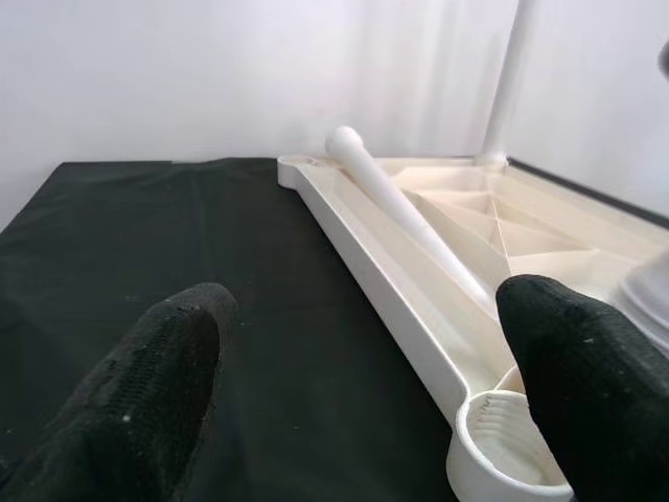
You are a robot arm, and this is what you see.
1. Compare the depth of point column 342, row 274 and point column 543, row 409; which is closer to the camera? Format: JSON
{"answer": "point column 543, row 409"}
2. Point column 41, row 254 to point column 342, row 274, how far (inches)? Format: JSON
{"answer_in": 10.2}
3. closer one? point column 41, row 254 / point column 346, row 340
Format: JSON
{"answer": "point column 346, row 340"}
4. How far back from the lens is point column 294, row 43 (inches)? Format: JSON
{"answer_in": 25.5}
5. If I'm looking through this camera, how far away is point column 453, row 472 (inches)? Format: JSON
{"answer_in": 7.4}
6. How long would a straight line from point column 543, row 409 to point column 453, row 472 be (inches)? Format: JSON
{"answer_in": 5.1}
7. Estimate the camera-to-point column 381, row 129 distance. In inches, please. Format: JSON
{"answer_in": 29.8}
